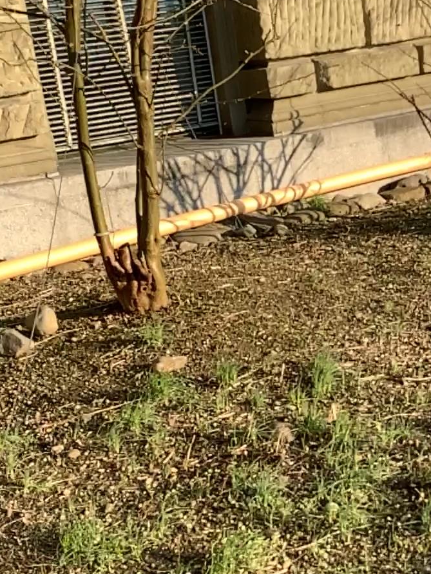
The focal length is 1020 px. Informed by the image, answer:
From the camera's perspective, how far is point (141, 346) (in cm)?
441

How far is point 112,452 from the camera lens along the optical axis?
3.43 meters

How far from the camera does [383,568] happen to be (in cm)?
264

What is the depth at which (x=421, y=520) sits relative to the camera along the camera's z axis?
280cm

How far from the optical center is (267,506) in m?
2.98

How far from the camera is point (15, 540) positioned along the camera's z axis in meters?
2.96

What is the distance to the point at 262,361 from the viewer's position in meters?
4.09

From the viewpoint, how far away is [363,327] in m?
4.40
